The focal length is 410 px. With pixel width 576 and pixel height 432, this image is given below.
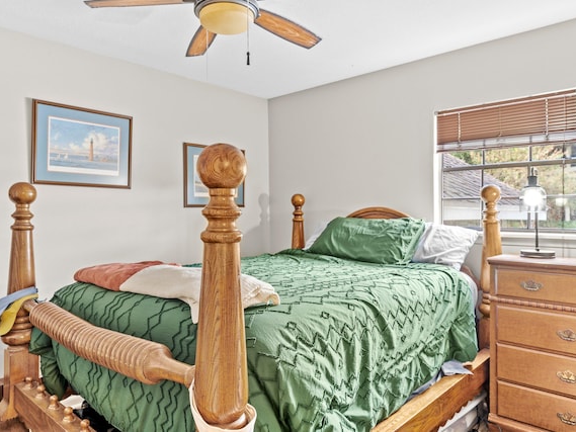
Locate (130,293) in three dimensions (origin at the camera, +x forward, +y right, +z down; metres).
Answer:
(1.55, -0.60, 0.30)

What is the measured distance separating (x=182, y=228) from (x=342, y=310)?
7.72 ft

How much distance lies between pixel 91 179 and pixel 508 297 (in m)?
2.80

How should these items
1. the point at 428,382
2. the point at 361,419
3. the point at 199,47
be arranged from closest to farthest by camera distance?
the point at 361,419, the point at 428,382, the point at 199,47

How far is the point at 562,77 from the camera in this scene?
2.55 meters

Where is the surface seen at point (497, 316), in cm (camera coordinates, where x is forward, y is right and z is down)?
(210, 109, 52)

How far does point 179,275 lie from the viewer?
1.45 m

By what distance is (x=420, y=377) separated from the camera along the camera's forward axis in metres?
1.80

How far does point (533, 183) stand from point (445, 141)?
965 mm

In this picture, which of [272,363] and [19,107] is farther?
[19,107]

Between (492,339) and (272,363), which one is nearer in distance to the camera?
(272,363)

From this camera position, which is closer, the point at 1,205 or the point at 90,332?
the point at 90,332

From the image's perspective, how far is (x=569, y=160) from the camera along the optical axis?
2574 millimetres

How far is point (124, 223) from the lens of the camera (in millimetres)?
3147

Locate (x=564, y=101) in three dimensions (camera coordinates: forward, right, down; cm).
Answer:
(258, 176, -73)

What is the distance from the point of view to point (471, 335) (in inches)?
85.6

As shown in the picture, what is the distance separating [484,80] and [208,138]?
2308 mm

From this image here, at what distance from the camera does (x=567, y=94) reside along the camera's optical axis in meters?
2.55

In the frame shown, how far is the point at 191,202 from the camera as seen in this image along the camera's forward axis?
3.60 metres

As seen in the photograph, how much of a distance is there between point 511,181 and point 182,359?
2.61 metres

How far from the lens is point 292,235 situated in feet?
13.1

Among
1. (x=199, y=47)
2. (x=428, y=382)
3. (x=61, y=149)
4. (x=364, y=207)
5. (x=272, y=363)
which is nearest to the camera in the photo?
(x=272, y=363)

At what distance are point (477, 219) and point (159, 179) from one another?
253 centimetres
